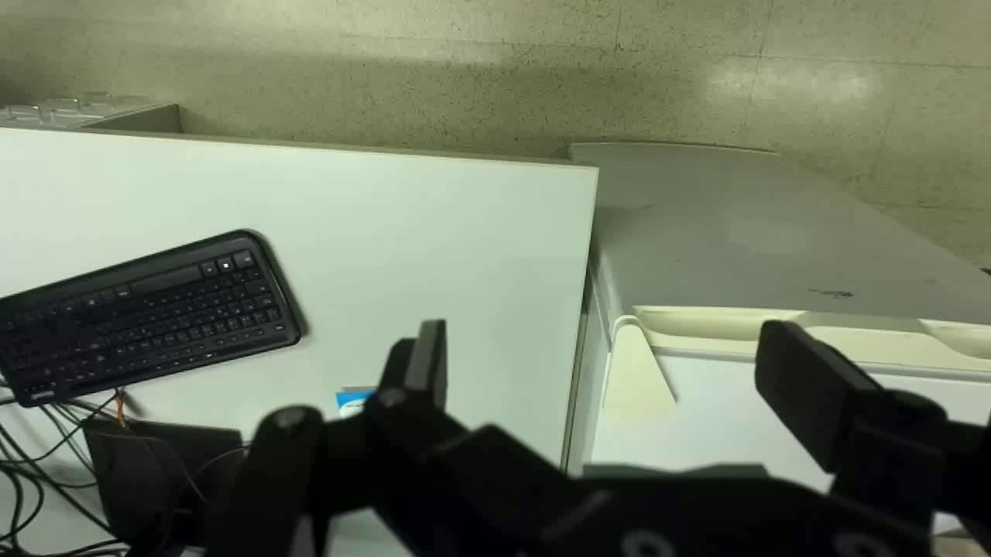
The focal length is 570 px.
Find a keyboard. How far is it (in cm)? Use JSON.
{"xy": [148, 317], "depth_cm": 76.7}
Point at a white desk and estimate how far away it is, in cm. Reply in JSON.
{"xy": [433, 247], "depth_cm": 71.3}
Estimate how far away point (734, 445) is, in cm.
63.2
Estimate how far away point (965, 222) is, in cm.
143.5
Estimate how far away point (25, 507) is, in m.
0.959
